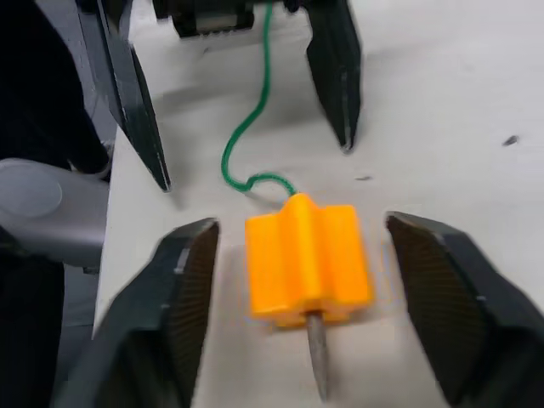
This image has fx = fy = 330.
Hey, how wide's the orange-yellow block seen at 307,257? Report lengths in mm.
About 33mm
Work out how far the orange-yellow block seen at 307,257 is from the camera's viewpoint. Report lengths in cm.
About 8.4cm
